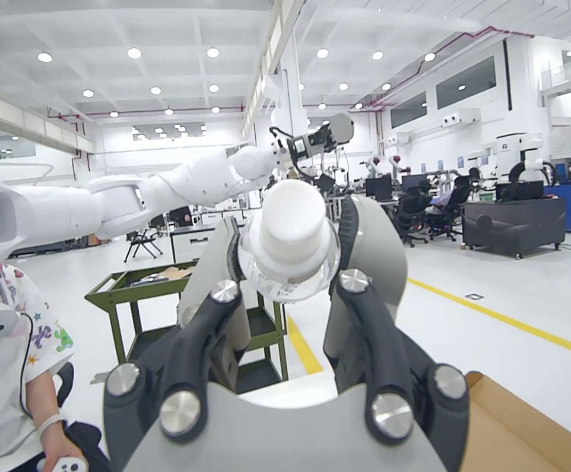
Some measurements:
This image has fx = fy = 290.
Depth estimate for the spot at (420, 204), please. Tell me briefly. Roughly 3.65 m from the viewpoint.
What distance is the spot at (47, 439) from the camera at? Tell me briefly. Approximately 0.62 m.
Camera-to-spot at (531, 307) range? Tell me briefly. I'd estimate 1.88 m.
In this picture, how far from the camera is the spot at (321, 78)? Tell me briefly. I'd say 5.91 m.
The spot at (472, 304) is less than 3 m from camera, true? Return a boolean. true
